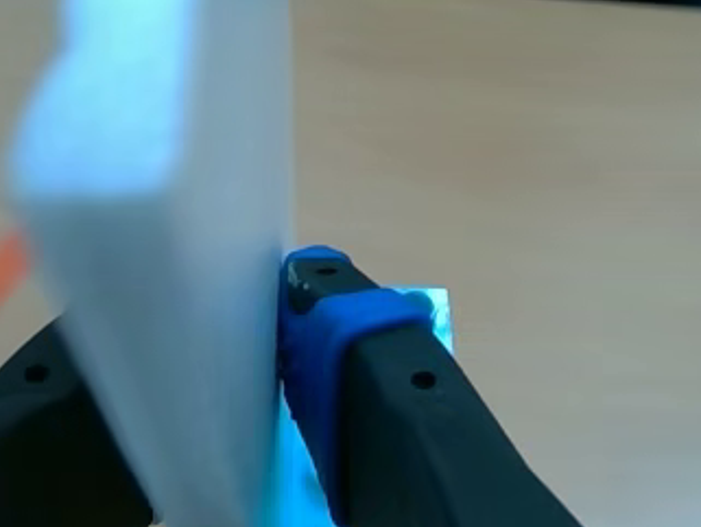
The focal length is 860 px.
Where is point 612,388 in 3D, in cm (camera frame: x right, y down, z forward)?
(8.9, 4.3, 29.3)

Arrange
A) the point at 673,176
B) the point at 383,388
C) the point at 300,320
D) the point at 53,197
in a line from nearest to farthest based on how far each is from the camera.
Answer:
the point at 53,197 < the point at 383,388 < the point at 300,320 < the point at 673,176

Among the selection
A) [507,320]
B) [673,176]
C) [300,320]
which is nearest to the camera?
[300,320]

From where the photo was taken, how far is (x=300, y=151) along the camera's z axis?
406 mm

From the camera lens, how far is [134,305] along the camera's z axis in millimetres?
60

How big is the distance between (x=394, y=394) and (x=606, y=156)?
340 millimetres

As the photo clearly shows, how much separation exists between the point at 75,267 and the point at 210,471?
0.106 feet

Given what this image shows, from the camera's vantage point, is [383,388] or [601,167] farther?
[601,167]

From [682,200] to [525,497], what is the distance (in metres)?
0.332

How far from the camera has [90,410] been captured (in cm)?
9.4

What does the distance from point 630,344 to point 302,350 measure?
0.742 feet

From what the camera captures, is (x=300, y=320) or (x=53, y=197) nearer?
(x=53, y=197)

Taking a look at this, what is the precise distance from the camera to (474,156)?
401mm

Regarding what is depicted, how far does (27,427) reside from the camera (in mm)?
83

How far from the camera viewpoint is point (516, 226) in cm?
36.1

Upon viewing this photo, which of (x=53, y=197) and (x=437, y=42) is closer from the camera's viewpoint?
(x=53, y=197)

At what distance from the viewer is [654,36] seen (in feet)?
1.619

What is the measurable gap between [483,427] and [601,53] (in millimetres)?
437

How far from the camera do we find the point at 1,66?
0.473 m

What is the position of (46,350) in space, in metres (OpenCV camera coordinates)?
(-0.035, 0.010, 0.097)

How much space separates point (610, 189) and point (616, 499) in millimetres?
163

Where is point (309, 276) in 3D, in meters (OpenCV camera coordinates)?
(-0.006, 0.002, 0.116)

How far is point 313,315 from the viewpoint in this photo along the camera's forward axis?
10.8cm
